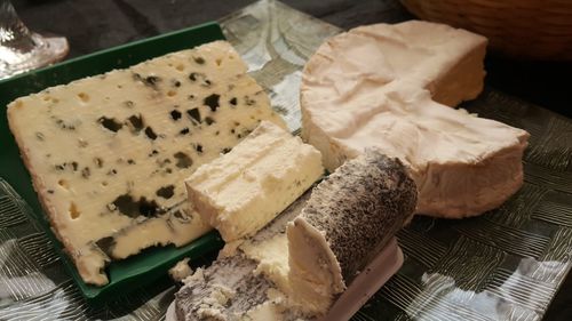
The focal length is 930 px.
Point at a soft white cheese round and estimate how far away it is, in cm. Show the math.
Pixel: (413, 113)
Opposite edges: (319, 49), (521, 184)
Size in the image = √((521 − 319)² + (184 − 49)²) = 243 px
Actual size ≈ 11.0 cm
Depth = focal length × actual size / size in the image = 930 × 11.0 / 243 = 42.1 cm
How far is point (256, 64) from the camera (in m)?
0.51
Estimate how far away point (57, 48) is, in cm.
52.6
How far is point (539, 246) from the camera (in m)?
0.40
